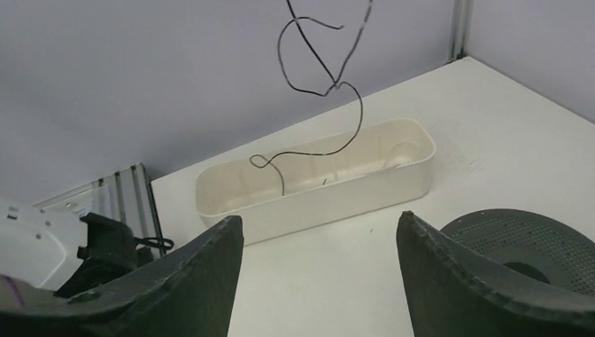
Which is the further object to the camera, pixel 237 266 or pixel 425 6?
pixel 425 6

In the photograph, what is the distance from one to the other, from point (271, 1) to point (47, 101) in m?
0.395

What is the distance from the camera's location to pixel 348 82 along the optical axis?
0.817 m

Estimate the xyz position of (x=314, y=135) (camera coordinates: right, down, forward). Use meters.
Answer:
(0.031, -0.063, 0.708)

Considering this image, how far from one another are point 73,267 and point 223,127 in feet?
1.374

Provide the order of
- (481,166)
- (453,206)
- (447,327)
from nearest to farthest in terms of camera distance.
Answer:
(447,327) → (453,206) → (481,166)

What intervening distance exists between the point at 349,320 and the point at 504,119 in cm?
45.5

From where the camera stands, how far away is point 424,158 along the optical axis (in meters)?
0.502

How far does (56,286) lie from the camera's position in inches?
15.70

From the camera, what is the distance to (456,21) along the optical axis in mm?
818

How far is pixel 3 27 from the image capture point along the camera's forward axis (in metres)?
0.544

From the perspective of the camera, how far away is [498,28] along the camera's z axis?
0.735 metres

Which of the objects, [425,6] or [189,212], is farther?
[425,6]

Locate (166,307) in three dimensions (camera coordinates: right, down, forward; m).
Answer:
(-0.026, 0.028, 0.077)

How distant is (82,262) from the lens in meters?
0.403

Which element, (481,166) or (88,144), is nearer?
(481,166)

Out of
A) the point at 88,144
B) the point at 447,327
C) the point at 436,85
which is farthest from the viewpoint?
the point at 436,85

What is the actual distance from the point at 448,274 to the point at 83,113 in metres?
0.698

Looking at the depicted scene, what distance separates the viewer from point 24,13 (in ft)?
1.784

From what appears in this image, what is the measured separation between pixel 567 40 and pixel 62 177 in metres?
0.908

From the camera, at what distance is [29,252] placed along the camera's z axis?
0.378 metres

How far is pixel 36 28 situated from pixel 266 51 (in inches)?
13.59

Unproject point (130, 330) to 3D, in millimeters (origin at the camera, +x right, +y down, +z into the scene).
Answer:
(-27, 26, 63)
